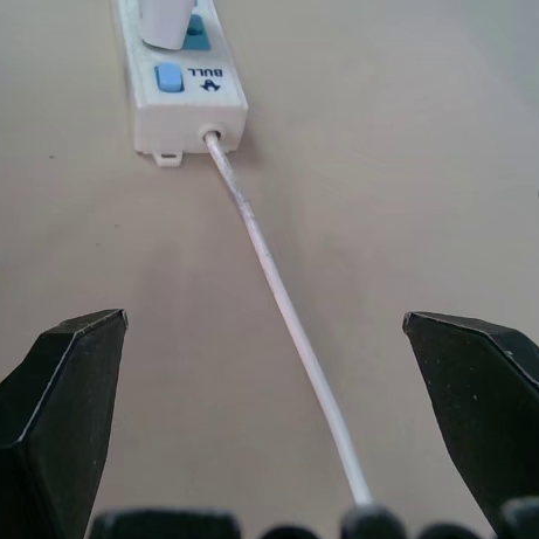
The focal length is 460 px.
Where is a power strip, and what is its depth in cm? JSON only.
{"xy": [185, 92], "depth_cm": 22.5}
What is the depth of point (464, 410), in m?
0.081
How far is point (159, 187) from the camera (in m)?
0.246
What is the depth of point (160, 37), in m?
0.231
